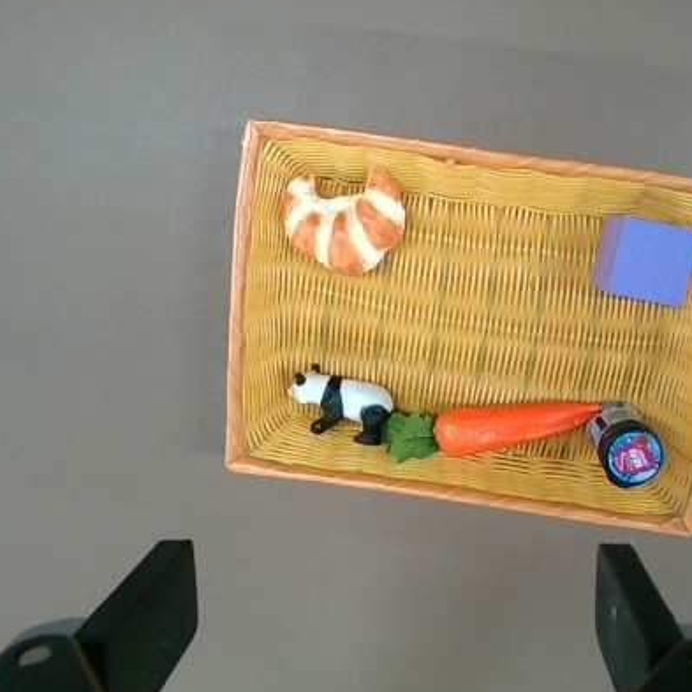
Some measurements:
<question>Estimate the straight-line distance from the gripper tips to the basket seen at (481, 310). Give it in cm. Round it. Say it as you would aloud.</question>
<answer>Forty-four centimetres</answer>
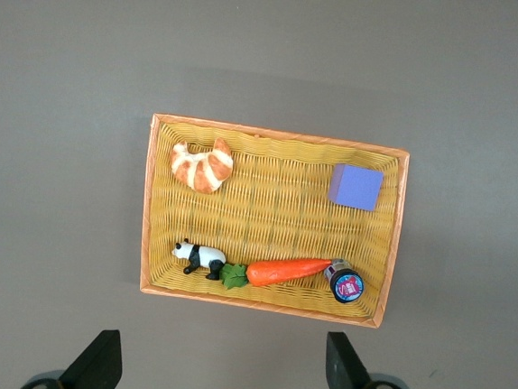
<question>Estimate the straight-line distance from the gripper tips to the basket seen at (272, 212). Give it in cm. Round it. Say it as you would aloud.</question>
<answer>Forty-four centimetres</answer>
